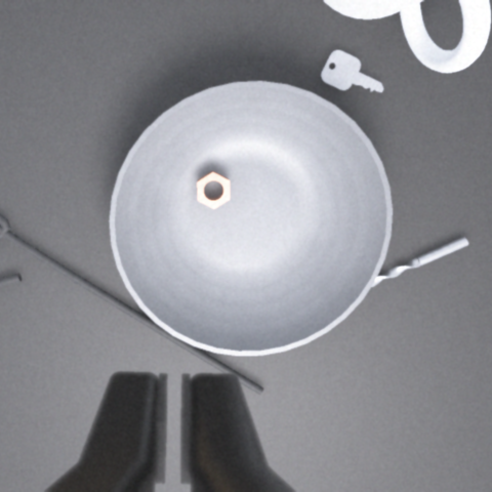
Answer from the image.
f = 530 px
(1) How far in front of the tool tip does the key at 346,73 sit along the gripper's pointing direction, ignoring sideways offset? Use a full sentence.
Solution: The along-axis distance from the fingertips to the key at 346,73 works out to 23.9 cm.
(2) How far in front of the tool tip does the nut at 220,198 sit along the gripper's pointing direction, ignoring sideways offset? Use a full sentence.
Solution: The along-axis distance from the fingertips to the nut at 220,198 works out to 22.7 cm.
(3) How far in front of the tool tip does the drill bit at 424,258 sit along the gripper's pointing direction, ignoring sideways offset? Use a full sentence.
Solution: The along-axis distance from the fingertips to the drill bit at 424,258 works out to 23.1 cm.
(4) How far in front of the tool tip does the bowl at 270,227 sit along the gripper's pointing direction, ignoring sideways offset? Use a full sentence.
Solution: The along-axis distance from the fingertips to the bowl at 270,227 works out to 23.5 cm.
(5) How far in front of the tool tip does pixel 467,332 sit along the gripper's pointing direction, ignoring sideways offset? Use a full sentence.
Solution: The along-axis distance from the fingertips to pixel 467,332 works out to 23.3 cm.
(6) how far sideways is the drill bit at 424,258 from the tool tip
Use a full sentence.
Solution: Centering the tool tip on the drill bit at 424,258 calls for a sideways translation of 15.6 cm right.
